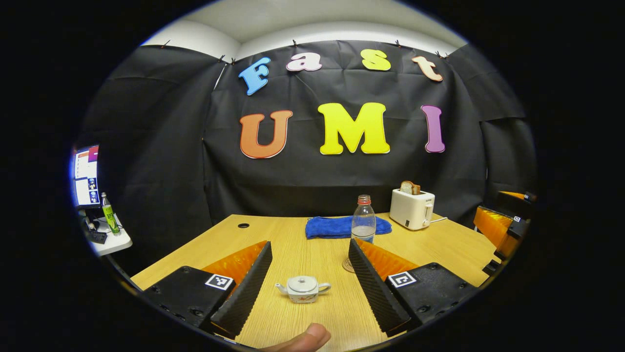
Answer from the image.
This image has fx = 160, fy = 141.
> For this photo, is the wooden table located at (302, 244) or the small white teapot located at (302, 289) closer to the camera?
the small white teapot
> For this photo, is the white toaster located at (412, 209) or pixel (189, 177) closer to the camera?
the white toaster located at (412, 209)
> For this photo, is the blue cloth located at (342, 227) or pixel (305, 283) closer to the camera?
pixel (305, 283)
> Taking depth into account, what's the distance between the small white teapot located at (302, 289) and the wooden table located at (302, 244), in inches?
11.5 inches
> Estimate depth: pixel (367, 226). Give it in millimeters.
298 millimeters
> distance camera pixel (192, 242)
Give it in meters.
0.397 meters
